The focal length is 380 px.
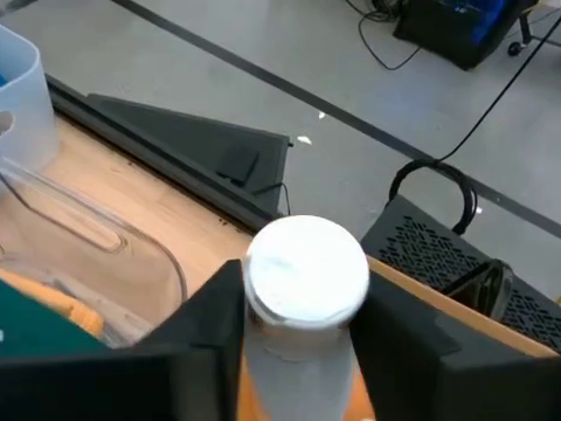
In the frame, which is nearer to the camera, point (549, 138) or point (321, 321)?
point (321, 321)

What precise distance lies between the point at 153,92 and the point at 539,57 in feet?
6.830

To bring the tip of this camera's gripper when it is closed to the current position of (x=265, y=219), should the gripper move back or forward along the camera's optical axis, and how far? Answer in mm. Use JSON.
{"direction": "forward", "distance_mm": 170}

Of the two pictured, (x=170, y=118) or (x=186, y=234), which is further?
(x=170, y=118)

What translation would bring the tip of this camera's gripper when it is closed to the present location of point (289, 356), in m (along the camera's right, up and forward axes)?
(-0.004, -0.015, -0.021)

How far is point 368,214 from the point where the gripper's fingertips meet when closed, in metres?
1.293

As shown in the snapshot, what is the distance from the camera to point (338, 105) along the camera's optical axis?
166.4 cm

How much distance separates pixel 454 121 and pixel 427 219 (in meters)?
1.243

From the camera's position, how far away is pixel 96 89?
148.0 cm

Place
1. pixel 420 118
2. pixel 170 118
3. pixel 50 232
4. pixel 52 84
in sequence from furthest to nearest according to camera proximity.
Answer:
pixel 420 118 > pixel 170 118 > pixel 52 84 > pixel 50 232

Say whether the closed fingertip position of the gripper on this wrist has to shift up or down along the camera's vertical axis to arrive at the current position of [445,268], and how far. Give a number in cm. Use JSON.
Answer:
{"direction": "down", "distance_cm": 7.6}

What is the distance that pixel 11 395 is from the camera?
0.034 metres

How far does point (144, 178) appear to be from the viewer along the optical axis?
0.296 metres

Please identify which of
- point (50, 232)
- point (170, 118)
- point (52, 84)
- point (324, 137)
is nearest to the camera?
point (50, 232)

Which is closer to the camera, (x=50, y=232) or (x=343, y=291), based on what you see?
(x=343, y=291)

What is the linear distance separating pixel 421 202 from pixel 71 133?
1274 millimetres

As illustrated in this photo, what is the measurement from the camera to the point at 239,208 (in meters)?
0.282

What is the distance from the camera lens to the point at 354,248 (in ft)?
0.286

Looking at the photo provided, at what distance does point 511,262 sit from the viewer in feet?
4.416

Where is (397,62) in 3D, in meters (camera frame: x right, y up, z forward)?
(0.585, 0.740, 1.918)

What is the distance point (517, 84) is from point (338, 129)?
1.084 metres

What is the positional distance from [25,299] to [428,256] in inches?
23.92

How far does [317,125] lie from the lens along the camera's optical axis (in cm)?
157.4

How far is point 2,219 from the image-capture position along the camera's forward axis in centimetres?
25.8

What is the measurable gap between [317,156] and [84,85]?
38.22 inches

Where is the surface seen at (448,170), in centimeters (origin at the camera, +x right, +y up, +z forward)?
(51.8, 12.5, 119.2)

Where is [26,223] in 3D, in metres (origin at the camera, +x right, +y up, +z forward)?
(-0.180, -0.009, 0.259)
